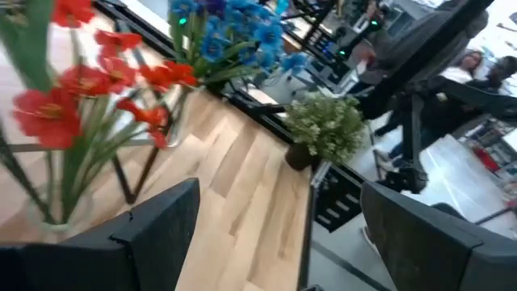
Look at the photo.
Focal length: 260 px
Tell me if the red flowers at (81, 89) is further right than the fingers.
no

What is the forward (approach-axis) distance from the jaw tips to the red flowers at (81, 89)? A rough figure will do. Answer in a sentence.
For the fingertips to be even with the red flowers at (81, 89), the arm must advance 9 cm.

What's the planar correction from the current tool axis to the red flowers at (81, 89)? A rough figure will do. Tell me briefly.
Shift 14 cm left and 3 cm up.

